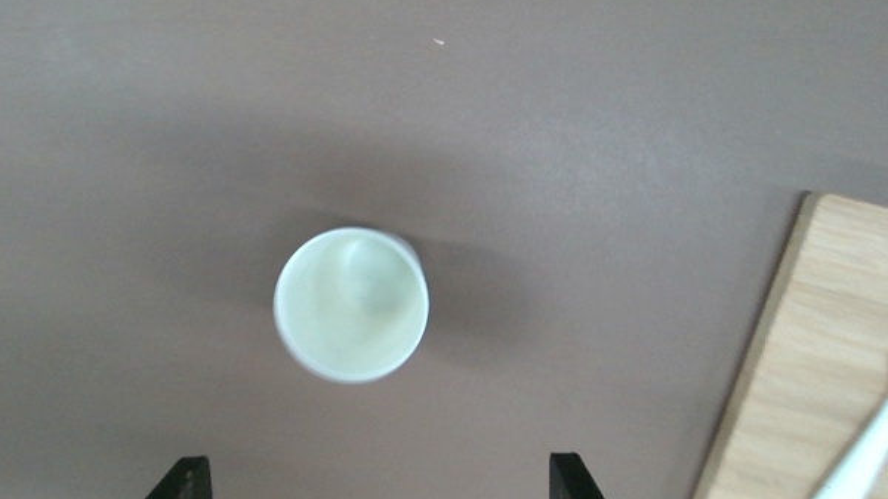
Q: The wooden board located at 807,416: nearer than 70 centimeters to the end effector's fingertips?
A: Yep.
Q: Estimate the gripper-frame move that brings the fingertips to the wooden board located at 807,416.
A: Right: 24.2 centimeters, down: 5.6 centimeters, forward: 16.3 centimeters.
